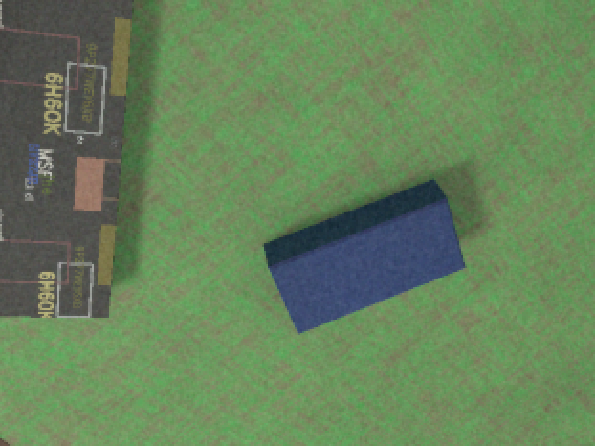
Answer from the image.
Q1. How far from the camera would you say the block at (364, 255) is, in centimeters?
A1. 35.3

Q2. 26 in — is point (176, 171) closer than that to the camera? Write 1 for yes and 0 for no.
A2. 1

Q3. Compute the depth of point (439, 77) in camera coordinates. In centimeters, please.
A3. 33.5

